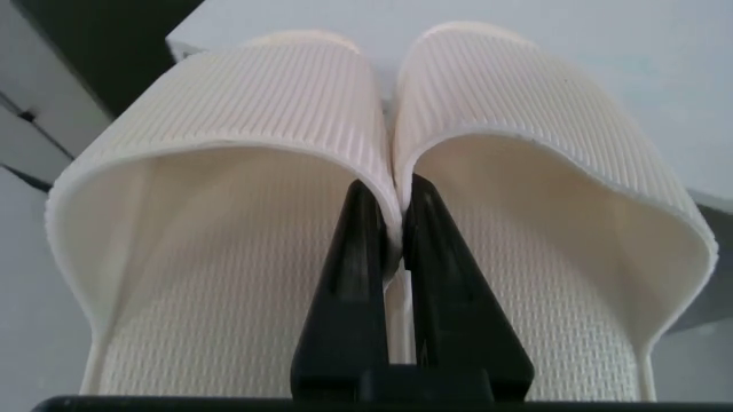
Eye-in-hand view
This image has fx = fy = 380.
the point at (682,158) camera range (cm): 25.6
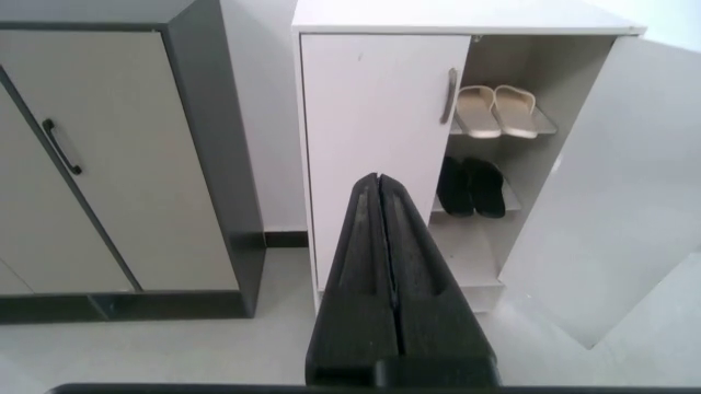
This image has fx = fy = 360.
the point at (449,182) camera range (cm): 97.9
